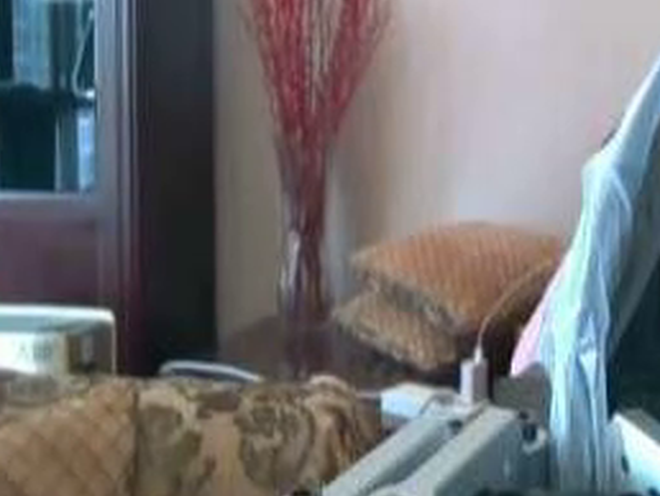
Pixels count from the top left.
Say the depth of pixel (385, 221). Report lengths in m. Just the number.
2.371

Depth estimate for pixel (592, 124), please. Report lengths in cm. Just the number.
214.1

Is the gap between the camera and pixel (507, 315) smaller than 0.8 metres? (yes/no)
no

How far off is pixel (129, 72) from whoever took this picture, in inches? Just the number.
85.2

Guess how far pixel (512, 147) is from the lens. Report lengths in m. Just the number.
2.232

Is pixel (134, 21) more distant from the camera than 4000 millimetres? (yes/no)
no

